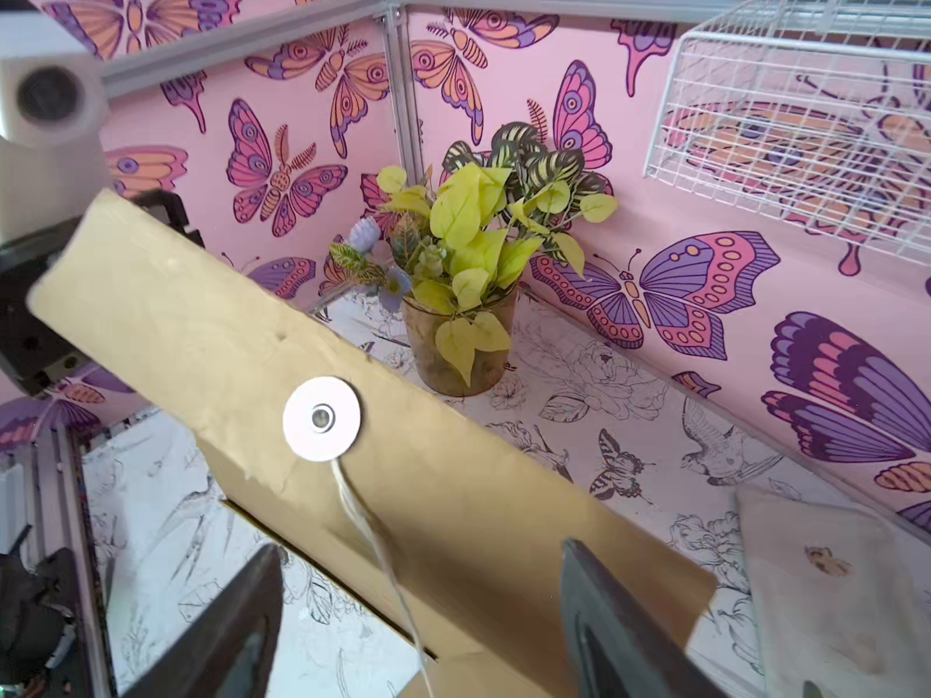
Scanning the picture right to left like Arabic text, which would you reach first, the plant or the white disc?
The plant
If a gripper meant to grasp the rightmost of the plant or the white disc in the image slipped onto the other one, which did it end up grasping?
The white disc
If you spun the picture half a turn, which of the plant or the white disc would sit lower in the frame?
The plant
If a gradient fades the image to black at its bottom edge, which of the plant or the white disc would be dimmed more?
The white disc
